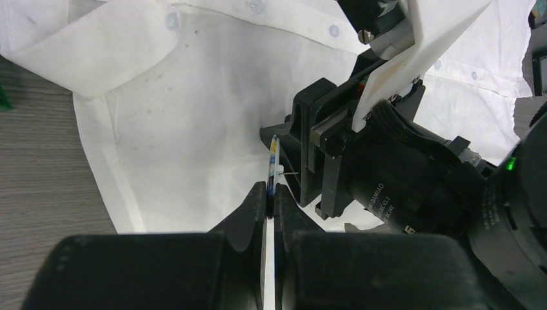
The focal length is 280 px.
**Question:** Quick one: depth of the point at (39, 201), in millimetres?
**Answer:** 183mm

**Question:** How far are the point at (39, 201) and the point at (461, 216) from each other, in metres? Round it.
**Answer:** 0.25m

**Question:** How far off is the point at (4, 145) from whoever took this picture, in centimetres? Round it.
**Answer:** 17cm

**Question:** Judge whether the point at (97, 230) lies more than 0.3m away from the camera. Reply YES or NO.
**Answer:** NO

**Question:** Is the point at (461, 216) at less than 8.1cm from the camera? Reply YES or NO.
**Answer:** NO

